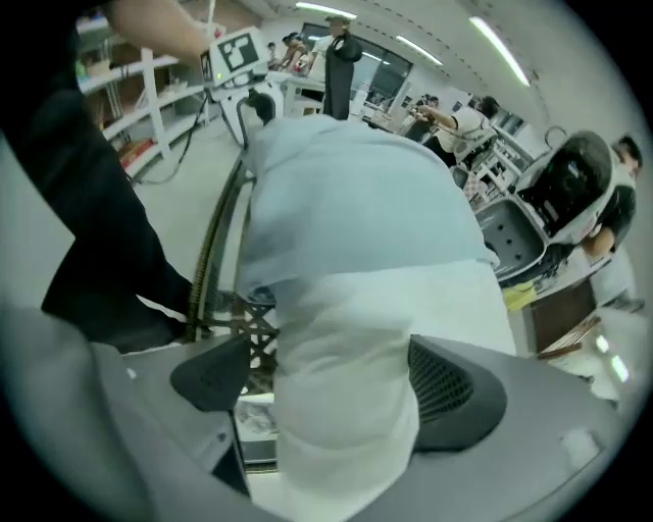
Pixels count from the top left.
**Camera distance of the spot at (230,223)?**
About 8.8 inches

**camera to the spot at (241,169) distance pls**
About 10.6 inches

**the depth at the spot at (380,126)?**
About 38.1 inches

**What's the spatial distance between the spot at (230,223) and the spot at (231,202)?**
About 1.8 inches

**Is the spot at (254,352) nearer the camera than the spot at (231,202), or is it the reverse?**
The spot at (254,352)

